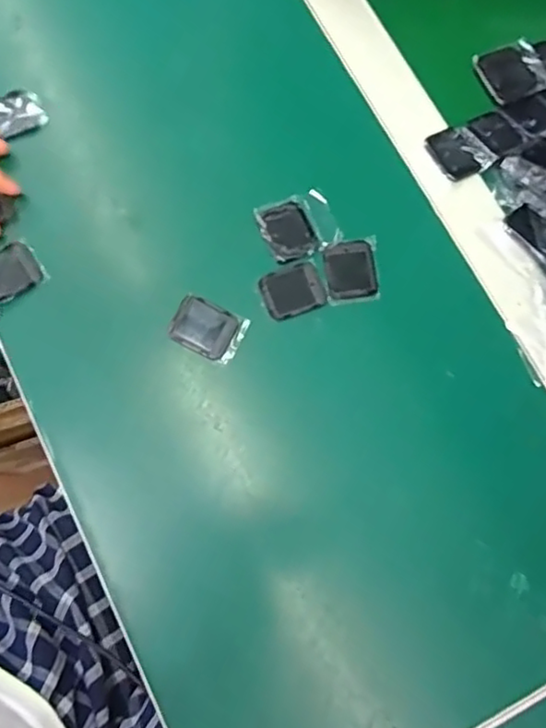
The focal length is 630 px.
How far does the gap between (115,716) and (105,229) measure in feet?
2.565

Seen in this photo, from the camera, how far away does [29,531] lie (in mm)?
555

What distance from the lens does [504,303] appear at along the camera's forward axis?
0.422m

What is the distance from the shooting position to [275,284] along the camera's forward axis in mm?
420

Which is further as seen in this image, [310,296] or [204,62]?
[204,62]

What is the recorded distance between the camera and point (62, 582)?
0.510m

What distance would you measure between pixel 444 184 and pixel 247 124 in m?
0.550

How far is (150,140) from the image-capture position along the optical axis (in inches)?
37.96

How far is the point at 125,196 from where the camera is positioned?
1029mm

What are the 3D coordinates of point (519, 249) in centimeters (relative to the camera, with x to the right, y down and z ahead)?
(16.7, -7.8, 42.8)

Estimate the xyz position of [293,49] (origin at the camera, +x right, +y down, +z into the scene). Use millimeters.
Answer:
(27, -420, 838)

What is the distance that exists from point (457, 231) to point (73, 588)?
404 millimetres

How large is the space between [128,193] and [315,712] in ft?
2.625

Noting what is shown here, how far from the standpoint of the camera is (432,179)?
44.4cm

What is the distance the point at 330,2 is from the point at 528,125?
177 millimetres

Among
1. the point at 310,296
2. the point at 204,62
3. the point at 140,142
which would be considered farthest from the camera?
the point at 140,142

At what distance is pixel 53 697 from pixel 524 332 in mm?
420

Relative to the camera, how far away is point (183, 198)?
989 mm

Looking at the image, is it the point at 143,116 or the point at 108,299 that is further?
the point at 108,299

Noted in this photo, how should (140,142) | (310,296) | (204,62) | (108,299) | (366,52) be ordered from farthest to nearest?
(108,299), (140,142), (204,62), (366,52), (310,296)

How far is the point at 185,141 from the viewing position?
94.6cm

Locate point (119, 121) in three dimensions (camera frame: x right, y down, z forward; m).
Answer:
(-0.239, -0.377, 0.972)

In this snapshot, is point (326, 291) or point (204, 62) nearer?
point (326, 291)
